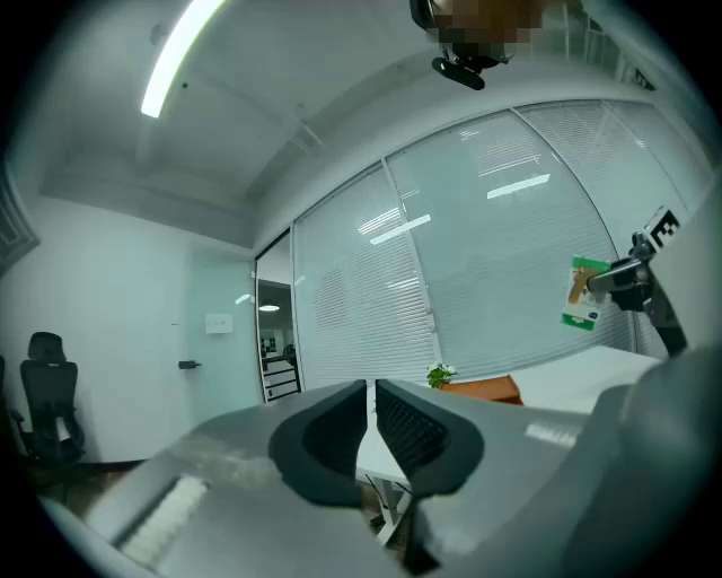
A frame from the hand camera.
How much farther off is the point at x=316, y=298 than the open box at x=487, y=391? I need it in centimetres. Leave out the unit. 91.0
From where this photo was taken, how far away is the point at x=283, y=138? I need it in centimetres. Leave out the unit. 139.5
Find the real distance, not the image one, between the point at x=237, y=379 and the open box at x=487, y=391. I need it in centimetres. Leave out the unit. 227.8
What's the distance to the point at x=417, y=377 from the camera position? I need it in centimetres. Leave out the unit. 82.5
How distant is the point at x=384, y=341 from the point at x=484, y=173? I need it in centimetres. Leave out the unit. 112.3
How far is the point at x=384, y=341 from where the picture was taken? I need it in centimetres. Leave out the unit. 96.0
